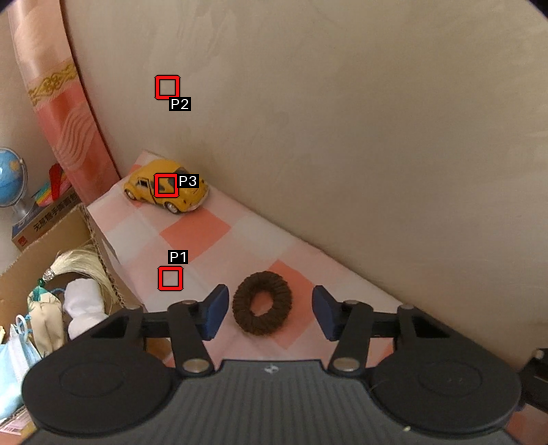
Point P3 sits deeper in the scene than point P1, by 3.5 cm.
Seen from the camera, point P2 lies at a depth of 22.6 cm.
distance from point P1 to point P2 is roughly 19.6 cm
